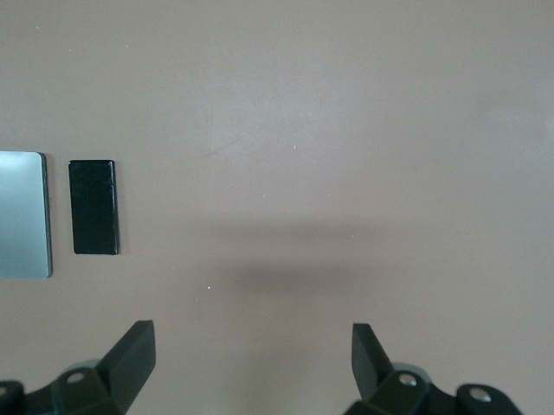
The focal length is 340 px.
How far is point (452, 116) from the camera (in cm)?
53.7
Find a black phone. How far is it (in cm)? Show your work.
Position in the image: (91, 176)
Edge pixels: (91, 160), (97, 254)
Apparent size = sqrt((97 - 91)^2 + (254 - 160)^2) = 94 px
Real size: about 15.6 cm
Depth = focal length * real size / apparent size = 340 * 15.6 / 94 = 56.4 cm
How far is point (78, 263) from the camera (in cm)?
56.9
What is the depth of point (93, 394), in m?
0.100
